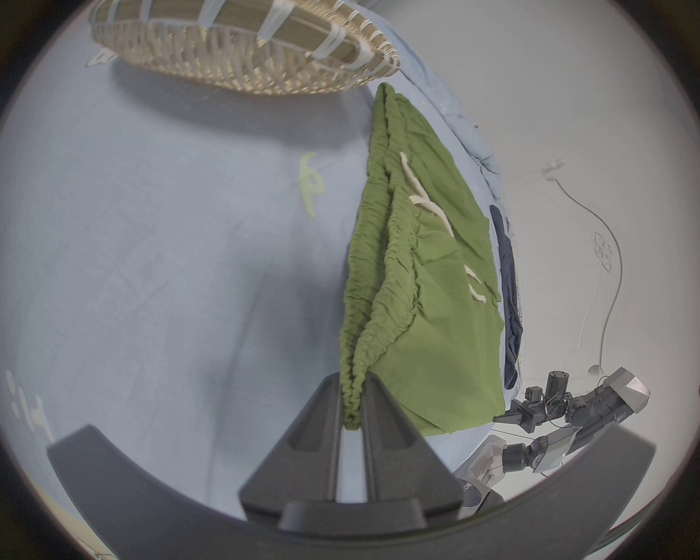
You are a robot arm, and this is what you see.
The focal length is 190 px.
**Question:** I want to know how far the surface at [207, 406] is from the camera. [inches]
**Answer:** 2.5 in

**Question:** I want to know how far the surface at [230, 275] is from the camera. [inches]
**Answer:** 3.2 in

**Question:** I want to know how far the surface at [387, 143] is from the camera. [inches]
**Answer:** 6.1 in

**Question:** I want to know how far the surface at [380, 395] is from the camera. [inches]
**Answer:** 2.9 in

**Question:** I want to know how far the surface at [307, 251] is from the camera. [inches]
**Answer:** 4.4 in

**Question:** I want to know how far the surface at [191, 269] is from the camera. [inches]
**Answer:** 2.8 in

